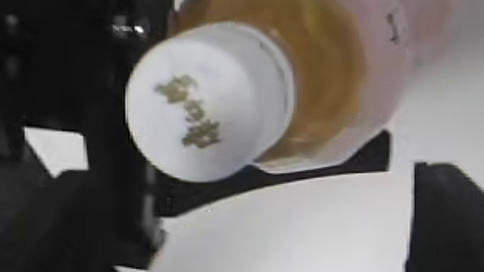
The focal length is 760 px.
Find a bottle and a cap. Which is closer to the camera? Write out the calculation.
Bottle: at (337, 50), depth ≈ 16.8 cm
Cap: at (211, 102), depth ≈ 13.8 cm
Depths: 13.8 < 16.8
Closer: cap
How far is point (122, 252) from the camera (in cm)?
23.8
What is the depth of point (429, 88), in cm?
33.9
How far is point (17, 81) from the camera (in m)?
0.208
